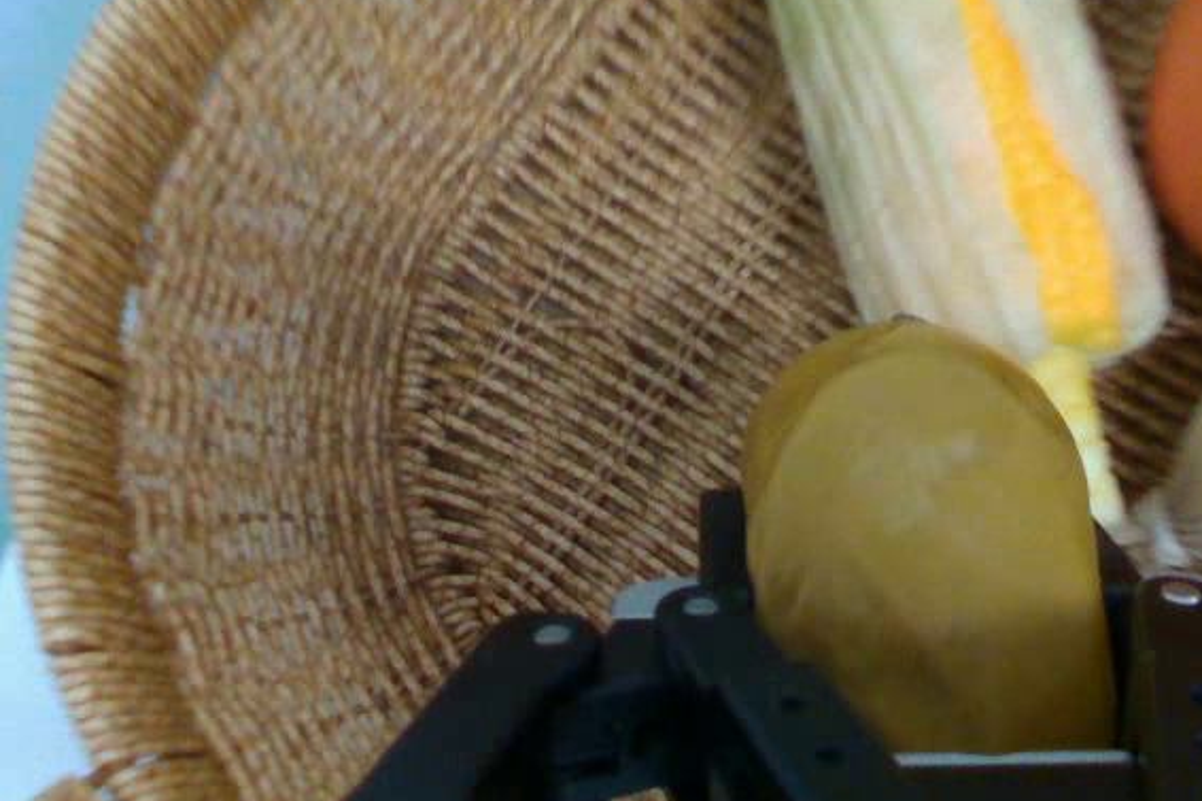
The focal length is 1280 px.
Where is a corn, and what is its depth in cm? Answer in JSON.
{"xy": [988, 211], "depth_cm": 21.9}
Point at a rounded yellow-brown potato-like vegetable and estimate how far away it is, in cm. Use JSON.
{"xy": [922, 530], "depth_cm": 14.9}
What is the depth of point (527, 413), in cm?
27.3
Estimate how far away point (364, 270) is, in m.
0.274
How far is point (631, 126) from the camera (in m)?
0.275
